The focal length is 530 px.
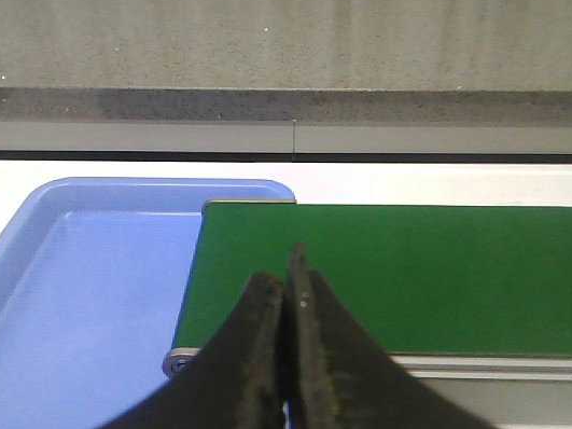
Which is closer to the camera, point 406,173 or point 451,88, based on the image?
point 451,88

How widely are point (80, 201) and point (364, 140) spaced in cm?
31.4

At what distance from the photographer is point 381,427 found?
0.209ft

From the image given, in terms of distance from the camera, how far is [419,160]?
62.0 centimetres

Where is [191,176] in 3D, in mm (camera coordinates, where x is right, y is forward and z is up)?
(-106, 590, 43)

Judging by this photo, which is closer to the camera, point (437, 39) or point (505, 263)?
point (505, 263)

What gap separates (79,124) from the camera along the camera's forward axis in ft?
1.953

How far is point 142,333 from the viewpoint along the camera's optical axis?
419 millimetres

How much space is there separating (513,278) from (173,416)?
1.163ft

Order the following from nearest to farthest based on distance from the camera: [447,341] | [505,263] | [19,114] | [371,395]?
1. [371,395]
2. [447,341]
3. [505,263]
4. [19,114]

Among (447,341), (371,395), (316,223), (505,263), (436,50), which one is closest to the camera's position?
(371,395)

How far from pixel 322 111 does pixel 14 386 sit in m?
0.385

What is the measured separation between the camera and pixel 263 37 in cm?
68.8

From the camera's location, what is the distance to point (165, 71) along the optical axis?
0.597 metres

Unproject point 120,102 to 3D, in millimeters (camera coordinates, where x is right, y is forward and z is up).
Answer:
(-182, 576, 123)

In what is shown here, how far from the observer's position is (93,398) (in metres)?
0.375

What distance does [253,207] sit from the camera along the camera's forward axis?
43.9cm

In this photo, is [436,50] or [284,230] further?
[436,50]

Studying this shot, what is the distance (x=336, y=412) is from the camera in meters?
0.067

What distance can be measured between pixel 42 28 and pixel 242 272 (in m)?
0.534

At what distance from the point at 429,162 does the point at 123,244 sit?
1.165 feet

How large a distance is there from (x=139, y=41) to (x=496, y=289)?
0.529m

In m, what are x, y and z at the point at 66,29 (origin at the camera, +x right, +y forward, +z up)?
(-0.298, 0.706, 0.250)
